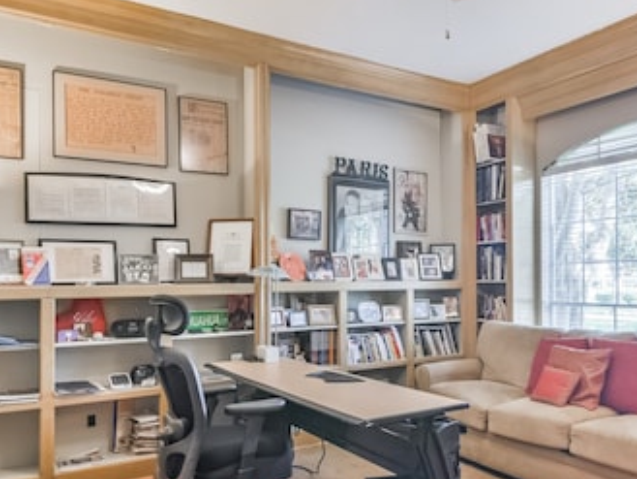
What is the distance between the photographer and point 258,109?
4.00 metres

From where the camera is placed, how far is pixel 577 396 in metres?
3.26

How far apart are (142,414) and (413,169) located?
9.82 ft

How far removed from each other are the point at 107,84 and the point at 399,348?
9.25ft

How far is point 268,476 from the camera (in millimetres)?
2420

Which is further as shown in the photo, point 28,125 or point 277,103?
point 277,103

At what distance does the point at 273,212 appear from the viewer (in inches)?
171

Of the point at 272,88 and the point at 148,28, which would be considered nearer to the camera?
the point at 148,28

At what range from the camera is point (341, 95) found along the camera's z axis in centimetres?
472

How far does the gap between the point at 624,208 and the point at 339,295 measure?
2.15m

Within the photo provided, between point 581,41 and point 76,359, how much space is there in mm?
3929

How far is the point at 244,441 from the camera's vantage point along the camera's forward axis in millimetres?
2376

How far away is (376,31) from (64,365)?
290 centimetres

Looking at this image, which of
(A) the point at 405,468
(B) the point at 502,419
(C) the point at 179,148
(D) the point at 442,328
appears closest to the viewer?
(A) the point at 405,468

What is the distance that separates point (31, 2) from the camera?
10.9 ft

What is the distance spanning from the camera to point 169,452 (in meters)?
2.39

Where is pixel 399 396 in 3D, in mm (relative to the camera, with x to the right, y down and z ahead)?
(346, 666, 2341)

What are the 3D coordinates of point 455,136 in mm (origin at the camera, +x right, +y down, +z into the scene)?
(1225, -891, 5103)

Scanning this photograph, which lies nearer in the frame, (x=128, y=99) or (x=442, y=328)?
(x=128, y=99)

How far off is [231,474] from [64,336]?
59.2 inches

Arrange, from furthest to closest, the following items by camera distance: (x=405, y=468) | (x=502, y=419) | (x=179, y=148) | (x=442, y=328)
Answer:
1. (x=442, y=328)
2. (x=179, y=148)
3. (x=502, y=419)
4. (x=405, y=468)

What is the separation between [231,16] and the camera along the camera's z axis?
3699 millimetres

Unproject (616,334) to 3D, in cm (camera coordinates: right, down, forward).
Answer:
(191, 61, 353)
